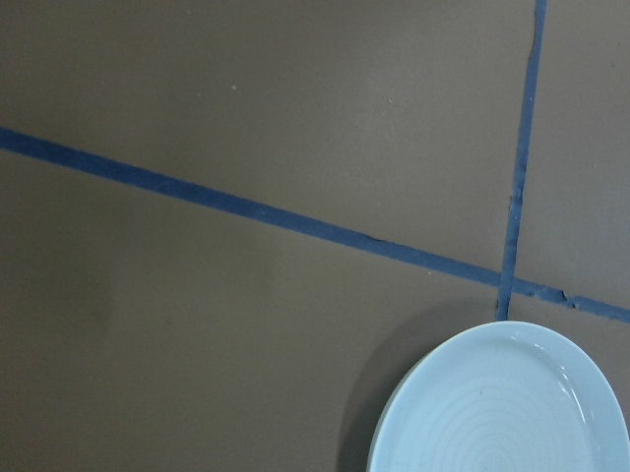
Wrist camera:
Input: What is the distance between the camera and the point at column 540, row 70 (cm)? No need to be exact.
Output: 32
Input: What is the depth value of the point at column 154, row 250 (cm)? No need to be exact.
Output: 23
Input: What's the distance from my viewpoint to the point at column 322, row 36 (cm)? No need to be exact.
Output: 27
